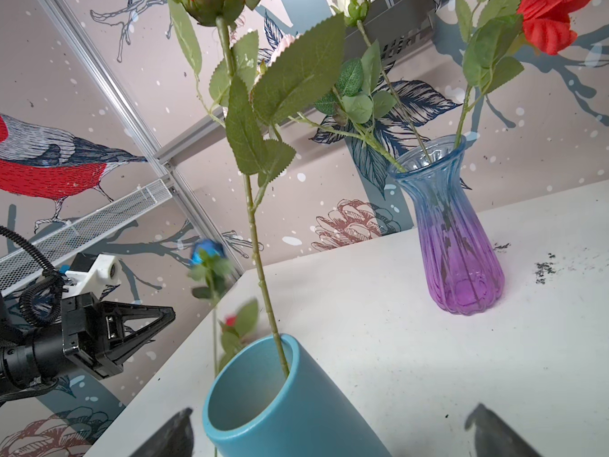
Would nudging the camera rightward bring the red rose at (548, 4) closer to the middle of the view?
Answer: yes
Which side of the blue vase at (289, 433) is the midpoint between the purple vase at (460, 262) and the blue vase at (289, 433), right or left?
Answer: right
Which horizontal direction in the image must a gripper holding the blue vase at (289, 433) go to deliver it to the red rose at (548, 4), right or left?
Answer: right
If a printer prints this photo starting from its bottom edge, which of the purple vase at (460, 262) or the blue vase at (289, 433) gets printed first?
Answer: the blue vase
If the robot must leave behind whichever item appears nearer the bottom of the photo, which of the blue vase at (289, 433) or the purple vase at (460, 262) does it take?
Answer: the purple vase
